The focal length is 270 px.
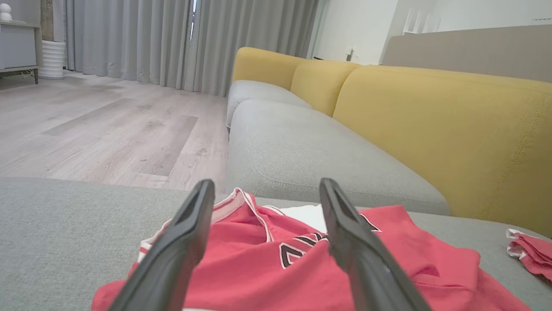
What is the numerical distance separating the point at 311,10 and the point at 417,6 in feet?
6.335

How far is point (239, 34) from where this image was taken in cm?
336.3

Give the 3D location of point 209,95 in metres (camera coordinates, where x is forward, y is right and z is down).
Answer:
(3.374, -0.836, -0.756)

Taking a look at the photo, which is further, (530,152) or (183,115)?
(183,115)

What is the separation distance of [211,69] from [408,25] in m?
2.385

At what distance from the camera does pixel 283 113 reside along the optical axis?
122.6 centimetres

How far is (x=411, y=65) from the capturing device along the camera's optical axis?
153.6 cm

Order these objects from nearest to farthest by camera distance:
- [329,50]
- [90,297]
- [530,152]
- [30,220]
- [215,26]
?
[90,297]
[30,220]
[530,152]
[329,50]
[215,26]

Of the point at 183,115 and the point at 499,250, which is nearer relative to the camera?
the point at 499,250

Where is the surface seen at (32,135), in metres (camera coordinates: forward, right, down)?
(1.279, -1.242, -0.105)

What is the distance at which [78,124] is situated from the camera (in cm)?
154.0

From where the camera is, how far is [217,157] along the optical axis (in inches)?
59.51

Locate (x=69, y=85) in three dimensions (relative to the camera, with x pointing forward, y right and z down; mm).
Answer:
(2429, -1958, -664)

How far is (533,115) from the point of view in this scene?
62.9cm

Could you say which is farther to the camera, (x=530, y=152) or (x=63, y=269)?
(x=530, y=152)

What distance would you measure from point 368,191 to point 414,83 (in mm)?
618

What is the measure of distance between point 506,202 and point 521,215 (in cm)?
5.8

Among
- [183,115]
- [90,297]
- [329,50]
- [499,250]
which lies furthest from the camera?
[329,50]

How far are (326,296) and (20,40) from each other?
2.857m

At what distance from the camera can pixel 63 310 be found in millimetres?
185

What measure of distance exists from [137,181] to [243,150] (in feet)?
1.923

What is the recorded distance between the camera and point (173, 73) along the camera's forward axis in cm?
337.3

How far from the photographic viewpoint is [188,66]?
11.069ft
